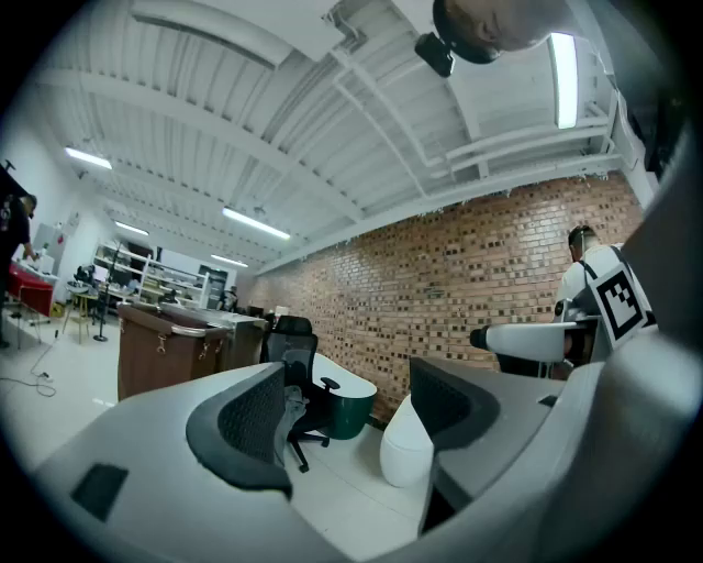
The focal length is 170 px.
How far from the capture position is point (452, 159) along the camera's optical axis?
4.343 ft

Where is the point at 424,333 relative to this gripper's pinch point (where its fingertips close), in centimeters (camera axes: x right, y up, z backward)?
(73.5, -49.0, -135.6)

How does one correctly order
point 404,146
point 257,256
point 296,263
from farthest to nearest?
point 257,256, point 296,263, point 404,146

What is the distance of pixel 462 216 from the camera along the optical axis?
1460mm

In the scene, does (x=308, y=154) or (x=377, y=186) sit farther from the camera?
(x=377, y=186)

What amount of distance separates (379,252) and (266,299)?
156.26 inches

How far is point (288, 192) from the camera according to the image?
2.341m

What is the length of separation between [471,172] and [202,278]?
6917 mm

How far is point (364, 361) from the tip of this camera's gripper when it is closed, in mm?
1985

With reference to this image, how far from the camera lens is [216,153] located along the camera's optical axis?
150.5cm

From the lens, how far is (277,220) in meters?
3.152

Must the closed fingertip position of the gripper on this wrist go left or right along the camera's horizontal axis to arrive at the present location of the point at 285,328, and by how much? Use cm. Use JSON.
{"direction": "left", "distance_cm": 58.4}

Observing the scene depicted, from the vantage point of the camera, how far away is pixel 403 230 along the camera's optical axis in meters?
1.958

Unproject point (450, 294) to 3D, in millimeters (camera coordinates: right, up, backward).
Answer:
(965, -156, -1394)

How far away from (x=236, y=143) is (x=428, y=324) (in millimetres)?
2709

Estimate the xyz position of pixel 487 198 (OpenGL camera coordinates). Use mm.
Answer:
(1426, 807, -1298)

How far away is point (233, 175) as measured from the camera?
192.8 cm

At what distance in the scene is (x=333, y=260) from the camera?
2812 millimetres

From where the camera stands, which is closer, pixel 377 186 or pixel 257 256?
pixel 377 186

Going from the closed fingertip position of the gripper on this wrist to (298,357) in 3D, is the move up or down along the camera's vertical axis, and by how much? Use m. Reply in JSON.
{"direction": "down", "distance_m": 0.700}

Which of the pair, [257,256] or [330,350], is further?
[257,256]

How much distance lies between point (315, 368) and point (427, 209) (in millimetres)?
2324

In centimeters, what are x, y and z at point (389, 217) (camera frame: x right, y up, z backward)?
(58.0, 83.5, -217.7)

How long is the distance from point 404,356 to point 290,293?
2.850 meters

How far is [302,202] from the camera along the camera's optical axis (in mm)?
2572

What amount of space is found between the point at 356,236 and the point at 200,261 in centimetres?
534.8

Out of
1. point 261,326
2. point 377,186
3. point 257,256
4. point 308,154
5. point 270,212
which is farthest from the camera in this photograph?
point 257,256
